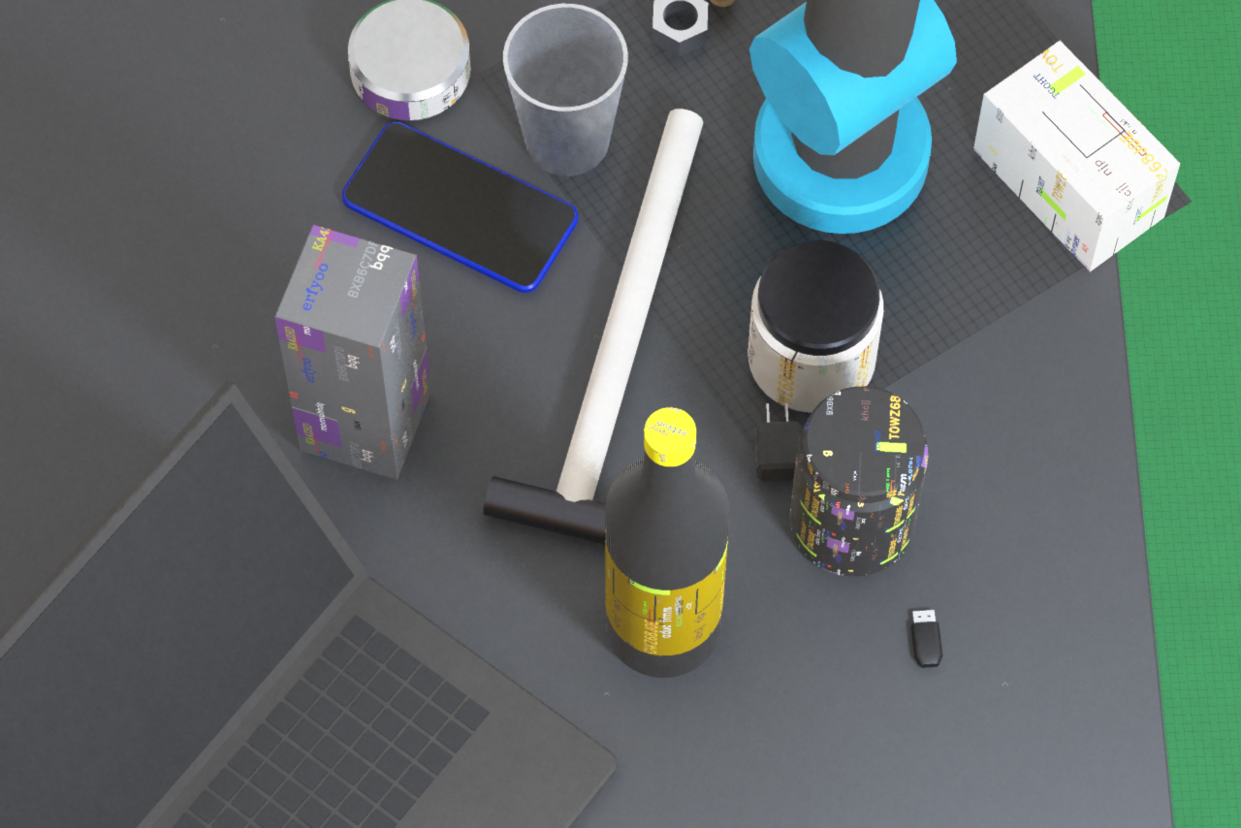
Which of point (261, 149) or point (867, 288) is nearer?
point (867, 288)

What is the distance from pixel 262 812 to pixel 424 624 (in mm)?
163

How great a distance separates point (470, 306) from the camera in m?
2.429

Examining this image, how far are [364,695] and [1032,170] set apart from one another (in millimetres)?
581

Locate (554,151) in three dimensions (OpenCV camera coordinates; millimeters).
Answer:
(-46, -180, 2434)

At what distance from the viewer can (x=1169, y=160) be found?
2389mm

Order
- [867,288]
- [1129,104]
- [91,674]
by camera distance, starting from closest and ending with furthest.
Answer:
[91,674]
[867,288]
[1129,104]

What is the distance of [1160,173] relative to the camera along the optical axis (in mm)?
2385

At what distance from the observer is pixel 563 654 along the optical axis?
2.320 meters

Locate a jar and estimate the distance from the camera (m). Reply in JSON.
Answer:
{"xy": [814, 324], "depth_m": 2.313}

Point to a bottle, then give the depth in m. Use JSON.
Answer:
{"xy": [665, 553], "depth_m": 2.137}

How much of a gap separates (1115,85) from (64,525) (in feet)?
5.010

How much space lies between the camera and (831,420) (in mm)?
2248

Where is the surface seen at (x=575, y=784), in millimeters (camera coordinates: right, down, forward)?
(-29, 238, 2269)

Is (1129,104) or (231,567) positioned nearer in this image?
(231,567)

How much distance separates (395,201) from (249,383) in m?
0.167

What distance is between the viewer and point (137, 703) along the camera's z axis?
2218 mm

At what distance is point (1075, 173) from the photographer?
2.385 meters

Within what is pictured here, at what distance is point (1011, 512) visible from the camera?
236.4 cm
